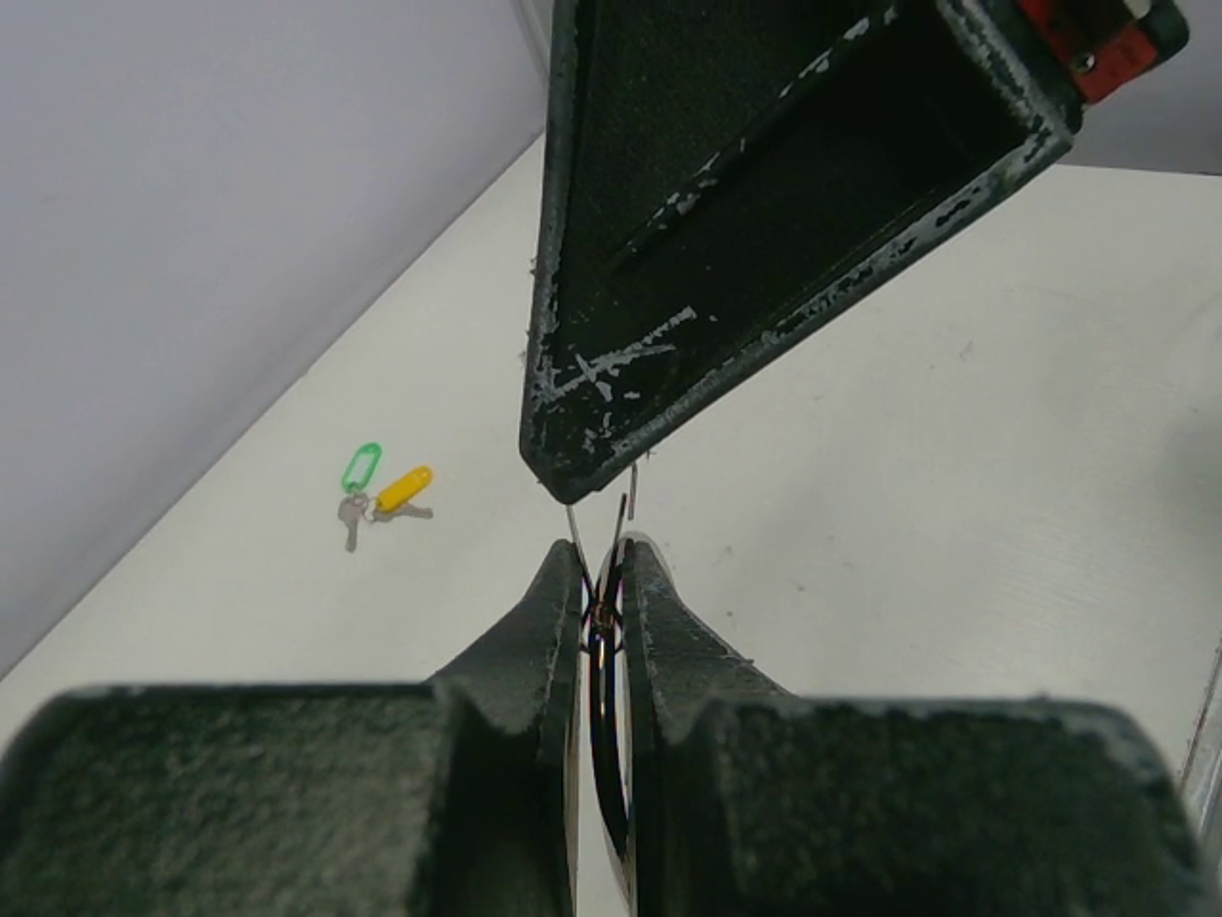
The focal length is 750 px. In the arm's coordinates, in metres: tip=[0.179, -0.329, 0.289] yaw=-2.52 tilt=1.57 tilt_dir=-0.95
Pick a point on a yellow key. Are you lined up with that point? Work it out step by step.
Yellow key: pixel (417, 478)
Where the gripper would land if lowered vertically: (612, 556)
Offset right in the image ≈ -0.235 m
Offset up in the image ≈ 0.274 m
Image right, in the arm's axes = (cos(yaw), sin(yaw)) = (cos(-2.52), sin(-2.52)) = (-0.813, -0.582)
Image up, in the arm's axes = (-sin(yaw), cos(yaw)) = (0.582, -0.813)
Move = offset right × image right + offset up × image up = -0.235 × (-0.813, -0.582) + 0.274 × (0.582, -0.813) = (0.351, -0.086) m
Target = tip + move = (0.179, -0.329) + (0.351, -0.086) = (0.530, -0.415) m
Length of the move = √(0.351² + (-0.086)²) = 0.361 m
Lined up (within 0.02 m)? 0.361 ≥ 0.02, so no
